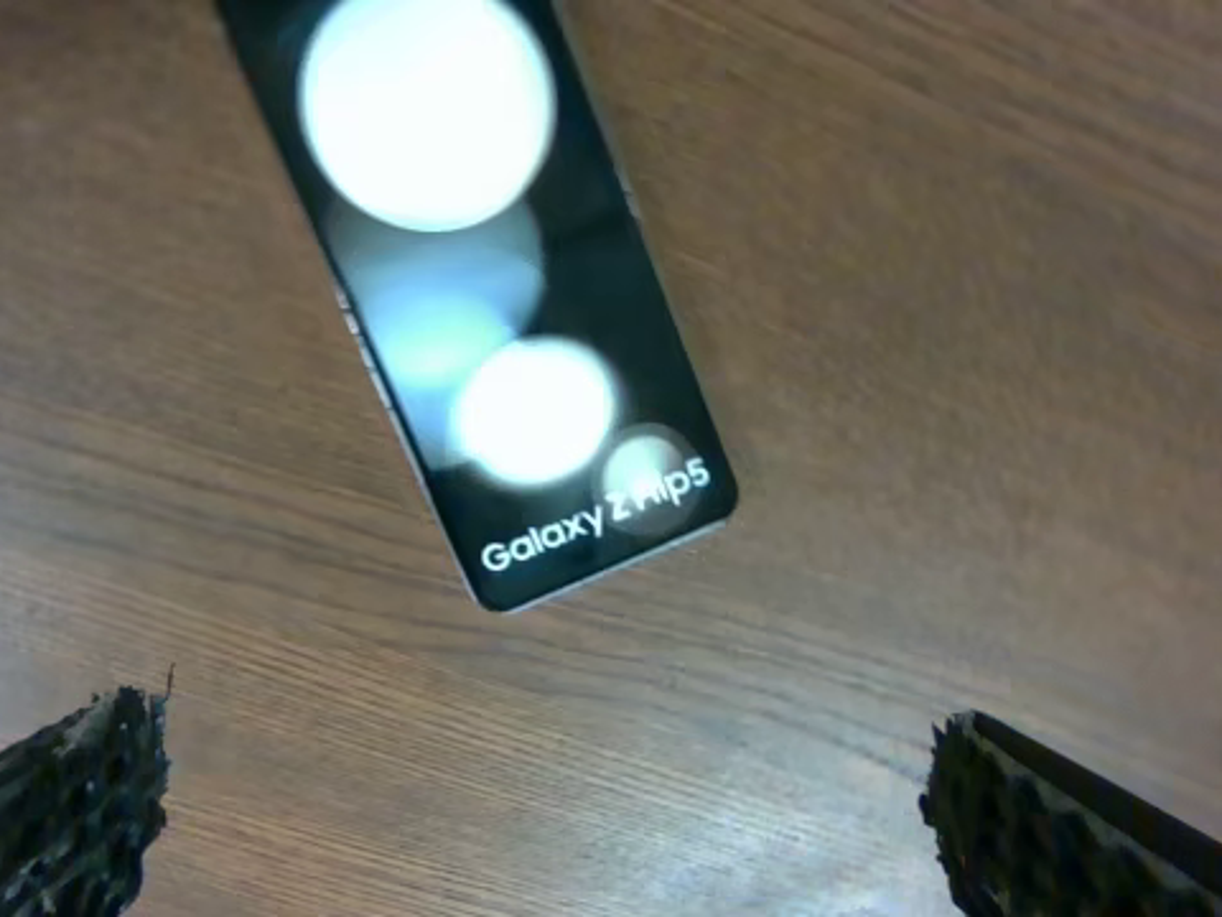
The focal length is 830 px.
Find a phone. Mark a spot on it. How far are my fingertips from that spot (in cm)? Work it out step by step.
Where the fingertips would meet: pixel (555, 752), depth ≈ 9.5 cm
Phone: pixel (423, 103), depth ≈ 18.7 cm
Ahead = object depth - fingertip depth = 18.7 - 9.5 = 9.2 cm
Right of the fingertips ≈ -3.1 cm
Down from the fingertips ≈ -11.5 cm
Straight-line distance = sqrt(ahead^2 + right^2 + down^2) = sqrt(9.2^2 + (-3.1)^2 + (-11.5)^2) = 15.0 cm
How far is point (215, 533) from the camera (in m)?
0.203
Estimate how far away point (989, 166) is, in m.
0.208
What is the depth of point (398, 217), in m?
0.190
